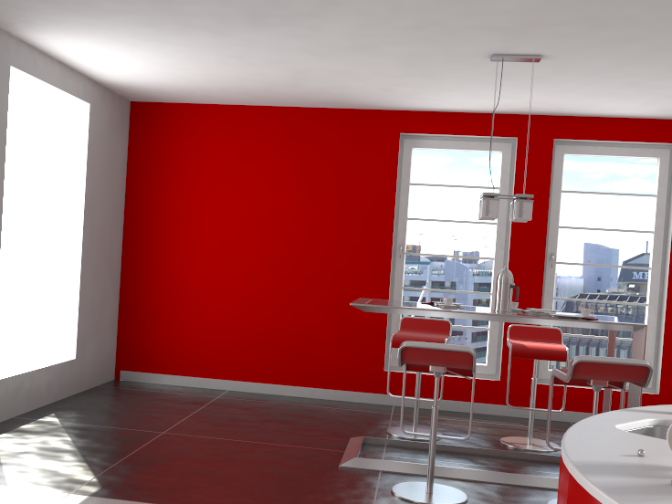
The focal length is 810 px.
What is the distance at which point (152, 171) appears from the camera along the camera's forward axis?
743 centimetres

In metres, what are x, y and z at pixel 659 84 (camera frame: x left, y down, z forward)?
(-2.22, -1.15, 5.76)

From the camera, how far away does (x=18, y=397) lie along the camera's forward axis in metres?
5.61

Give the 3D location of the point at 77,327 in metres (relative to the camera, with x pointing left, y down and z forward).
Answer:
(2.14, 0.62, 6.55)

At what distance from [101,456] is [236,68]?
290cm

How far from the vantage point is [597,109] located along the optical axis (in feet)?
22.0

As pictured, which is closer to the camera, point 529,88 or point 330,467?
point 330,467

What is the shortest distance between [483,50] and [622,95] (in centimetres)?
160

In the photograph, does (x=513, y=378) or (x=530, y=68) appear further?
(x=513, y=378)

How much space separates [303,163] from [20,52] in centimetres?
269

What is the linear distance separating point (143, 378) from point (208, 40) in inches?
138

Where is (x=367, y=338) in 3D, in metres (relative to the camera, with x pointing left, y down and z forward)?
(-0.28, 0.77, 7.20)

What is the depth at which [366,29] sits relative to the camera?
188 inches

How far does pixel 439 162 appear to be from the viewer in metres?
7.29

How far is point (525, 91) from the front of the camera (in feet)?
20.4

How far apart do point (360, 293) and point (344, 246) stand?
44 cm

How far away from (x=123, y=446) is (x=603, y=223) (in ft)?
14.7

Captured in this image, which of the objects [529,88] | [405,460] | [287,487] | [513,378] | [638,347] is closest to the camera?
[287,487]

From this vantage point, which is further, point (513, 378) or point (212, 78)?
point (513, 378)

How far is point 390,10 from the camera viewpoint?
4385 millimetres

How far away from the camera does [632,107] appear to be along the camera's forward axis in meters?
6.57

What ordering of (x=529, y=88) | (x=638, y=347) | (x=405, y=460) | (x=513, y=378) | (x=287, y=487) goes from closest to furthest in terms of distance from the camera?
(x=287, y=487), (x=638, y=347), (x=405, y=460), (x=529, y=88), (x=513, y=378)

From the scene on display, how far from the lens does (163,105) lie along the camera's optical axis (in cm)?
743
